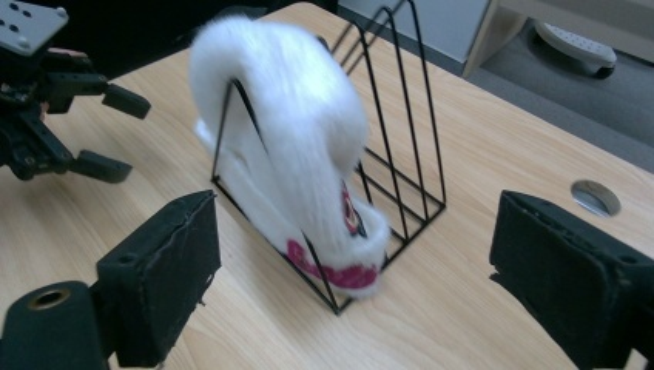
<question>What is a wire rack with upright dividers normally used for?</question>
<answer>It is normally used for holding flat things such as files, books or plates upright and separated.</answer>
<question>Would you say the point at (48, 88) lies more than 40 centimetres from where the camera is?</question>
<answer>No</answer>
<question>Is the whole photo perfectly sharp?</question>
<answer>No, the picture is somewhat soft and grainy, and the white fuzzy item looks a little blurred.</answer>
<question>Between the point at (556, 195) and the point at (431, 318), what's closest to the camera?</question>
<answer>The point at (431, 318)</answer>
<question>How do the spot at (286, 122) and the point at (619, 187) compare, which is closer to the camera?</question>
<answer>The spot at (286, 122)</answer>
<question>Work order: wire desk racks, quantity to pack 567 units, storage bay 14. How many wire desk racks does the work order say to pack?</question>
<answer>The work order says to pack 567 units.</answer>
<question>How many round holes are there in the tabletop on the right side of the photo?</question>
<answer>There is one round hole in the tabletop there.</answer>
